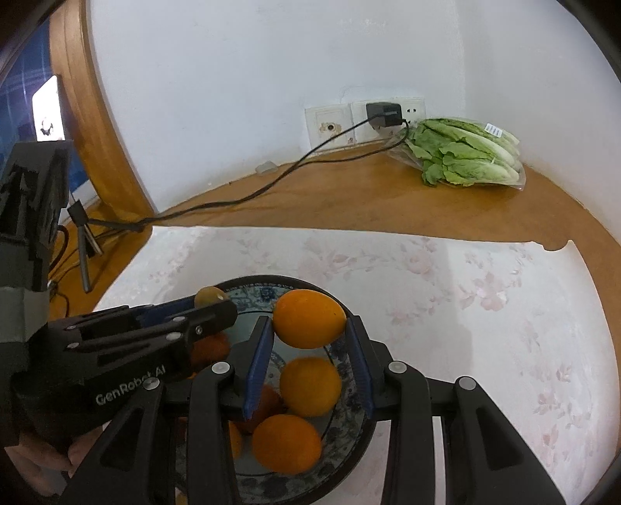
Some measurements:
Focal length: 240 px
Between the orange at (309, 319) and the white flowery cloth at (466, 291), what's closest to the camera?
The orange.
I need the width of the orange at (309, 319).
3.7 cm.
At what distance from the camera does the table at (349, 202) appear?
29.0 cm.
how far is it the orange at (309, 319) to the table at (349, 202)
21.1 cm.
